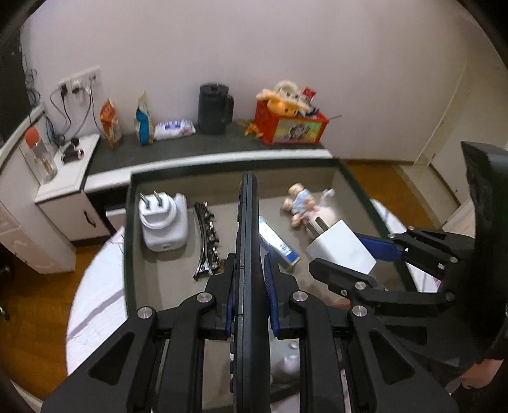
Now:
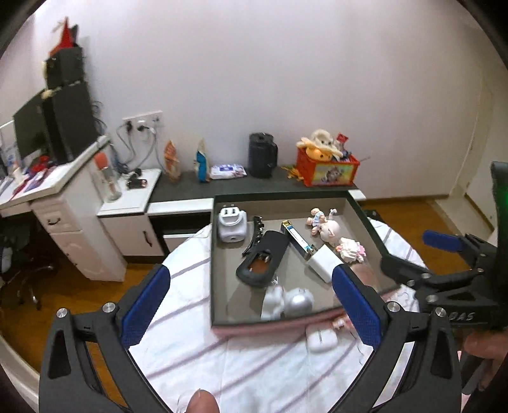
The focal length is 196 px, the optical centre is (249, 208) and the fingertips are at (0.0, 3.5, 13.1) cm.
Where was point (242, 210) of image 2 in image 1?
[179, 194]
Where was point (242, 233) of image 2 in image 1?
[178, 238]
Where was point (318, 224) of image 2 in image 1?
[303, 212]
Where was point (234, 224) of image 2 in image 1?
[163, 225]
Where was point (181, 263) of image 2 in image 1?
[94, 295]
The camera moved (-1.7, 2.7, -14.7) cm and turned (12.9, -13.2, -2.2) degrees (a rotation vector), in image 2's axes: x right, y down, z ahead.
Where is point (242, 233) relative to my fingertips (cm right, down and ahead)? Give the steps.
In image 1: (178, 238)
Lens distortion: small
Corrected for the turn = (178, 238) rotated by (-12.9, 13.2, 2.2) degrees = (222, 281)
Shift in y = 281 - 233 = 48 px
Pixels from centre = 281 - 208 = 73 px
Depth = (focal length * move down - pixels from centre * move ahead) / shift = (196 * 2.7 - 73 * (-14.7)) / 48 = (529.2 - (-1073.1)) / 48 = 1602.3 / 48 = 33.4 cm
Right of the camera = (x - centre x) * depth / focal length = (242 - 249) * 33.4 / 196 = -1.2 cm
Down from the camera = (y - centre y) * depth / focal length = (233 - 208) * 33.4 / 196 = 4.3 cm
From the fingertips = (right, down, depth) - fingertips = (-1.2, 4.3, 33.4) - (0.0, 3.5, 13.1) = (-1.2, 0.8, 20.3) cm
If I closed now, would that point be between the fingertips? no
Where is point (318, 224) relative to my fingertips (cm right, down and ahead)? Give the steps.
In image 1: (303, 212)
Lens distortion: too large to triangulate
Depth by eye: about 35.2 cm
Right of the camera: about 13.1 cm
Down from the camera: about 3.0 cm
From the fingertips = (right, down, depth) - fingertips = (13.1, 3.0, 35.2) - (0.0, 3.5, 13.1) = (13.1, -0.5, 22.1) cm
If I closed now, would that point be between the fingertips? no
